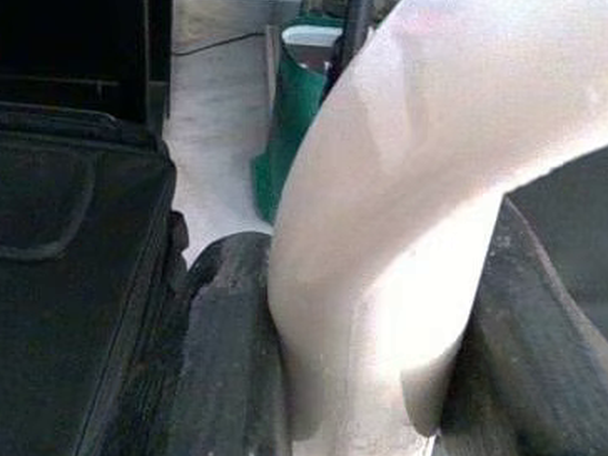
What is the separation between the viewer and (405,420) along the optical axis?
7.8 centimetres

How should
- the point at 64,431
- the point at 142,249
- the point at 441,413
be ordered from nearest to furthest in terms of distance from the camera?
the point at 441,413, the point at 64,431, the point at 142,249

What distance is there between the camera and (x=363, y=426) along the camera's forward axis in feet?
0.25

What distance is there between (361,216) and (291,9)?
1.27 meters

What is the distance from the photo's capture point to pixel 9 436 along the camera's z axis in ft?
1.73

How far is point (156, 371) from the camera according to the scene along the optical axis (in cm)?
6.5

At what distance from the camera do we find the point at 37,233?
0.69 m

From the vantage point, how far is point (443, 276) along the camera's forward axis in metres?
0.06

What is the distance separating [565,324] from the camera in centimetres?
6.7

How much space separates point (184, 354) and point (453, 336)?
0.090 ft

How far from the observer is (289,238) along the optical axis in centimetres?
6.6

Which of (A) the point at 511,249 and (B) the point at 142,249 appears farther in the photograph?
(B) the point at 142,249

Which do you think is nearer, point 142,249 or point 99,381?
point 99,381

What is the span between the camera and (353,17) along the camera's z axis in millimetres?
546

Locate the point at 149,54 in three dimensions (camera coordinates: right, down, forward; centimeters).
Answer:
(-21.3, -24.0, 89.2)

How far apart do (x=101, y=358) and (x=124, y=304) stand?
2.67 inches

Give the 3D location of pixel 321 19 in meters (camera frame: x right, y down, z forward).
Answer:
(0.025, -0.315, 0.997)

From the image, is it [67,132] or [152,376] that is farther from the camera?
[67,132]

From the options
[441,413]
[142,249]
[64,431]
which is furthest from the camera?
[142,249]

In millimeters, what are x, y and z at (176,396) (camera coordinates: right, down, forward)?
(-12, 15, 60)

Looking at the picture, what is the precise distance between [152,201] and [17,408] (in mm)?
293
